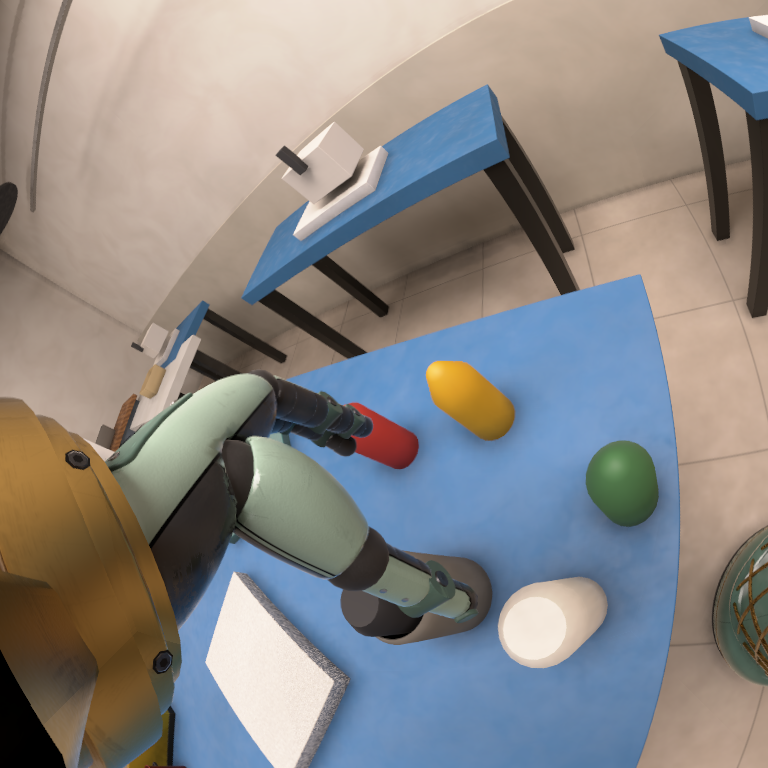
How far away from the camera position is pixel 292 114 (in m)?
1.299

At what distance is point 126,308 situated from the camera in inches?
122.38

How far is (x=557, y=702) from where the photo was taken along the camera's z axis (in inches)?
8.37

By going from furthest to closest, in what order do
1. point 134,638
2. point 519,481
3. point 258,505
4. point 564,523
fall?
1. point 519,481
2. point 564,523
3. point 258,505
4. point 134,638

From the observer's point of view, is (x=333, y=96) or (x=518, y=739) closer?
(x=518, y=739)

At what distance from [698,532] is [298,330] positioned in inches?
104.49

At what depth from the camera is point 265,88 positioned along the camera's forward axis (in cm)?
117.3

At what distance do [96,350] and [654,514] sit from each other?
4.497 meters

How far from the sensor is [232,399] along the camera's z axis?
0.289 ft

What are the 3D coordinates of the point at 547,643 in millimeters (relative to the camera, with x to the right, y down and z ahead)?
(98, 155, 165)

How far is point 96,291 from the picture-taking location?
286.8 centimetres

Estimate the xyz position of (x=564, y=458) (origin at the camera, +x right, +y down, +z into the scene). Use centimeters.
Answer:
(17.9, 7.4, 32.8)

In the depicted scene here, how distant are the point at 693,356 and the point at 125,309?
14.379 feet

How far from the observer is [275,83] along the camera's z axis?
1.151m

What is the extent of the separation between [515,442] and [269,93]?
1.699 metres

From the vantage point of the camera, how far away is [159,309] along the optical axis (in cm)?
282.9

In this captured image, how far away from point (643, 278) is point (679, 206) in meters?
0.422

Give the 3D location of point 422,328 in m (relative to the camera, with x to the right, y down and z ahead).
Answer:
(0.187, -0.269, 1.752)

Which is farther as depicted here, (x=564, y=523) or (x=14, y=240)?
(x=14, y=240)

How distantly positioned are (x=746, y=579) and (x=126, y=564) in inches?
34.81

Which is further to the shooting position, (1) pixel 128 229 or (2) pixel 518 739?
(1) pixel 128 229

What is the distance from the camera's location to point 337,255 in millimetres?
1994

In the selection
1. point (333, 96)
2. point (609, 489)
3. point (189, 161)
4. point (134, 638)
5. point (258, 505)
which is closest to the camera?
point (134, 638)
